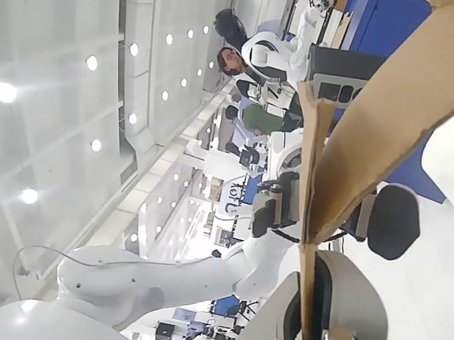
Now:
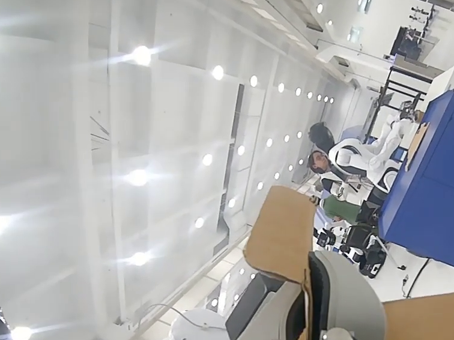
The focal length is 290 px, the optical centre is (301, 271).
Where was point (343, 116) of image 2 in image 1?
[256, 6]
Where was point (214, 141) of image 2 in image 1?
[98, 38]
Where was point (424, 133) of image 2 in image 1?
[347, 25]
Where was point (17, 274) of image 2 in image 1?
out of view
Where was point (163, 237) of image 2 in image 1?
[54, 167]
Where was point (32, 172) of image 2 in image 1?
out of view
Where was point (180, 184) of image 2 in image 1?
[62, 97]
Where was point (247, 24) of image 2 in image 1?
out of view
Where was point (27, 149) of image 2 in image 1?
out of view
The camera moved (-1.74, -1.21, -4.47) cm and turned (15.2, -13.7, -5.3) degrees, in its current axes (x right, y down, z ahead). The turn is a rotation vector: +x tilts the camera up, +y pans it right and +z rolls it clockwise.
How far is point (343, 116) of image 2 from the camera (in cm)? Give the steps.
Match in image 1: (256, 6)
Lens distortion: too large to triangulate
Depth by eye ≈ 685.6 cm
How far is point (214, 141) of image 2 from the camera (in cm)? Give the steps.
Match in image 1: (98, 38)
Lens distortion: too large to triangulate
Depth by eye ≈ 510.1 cm
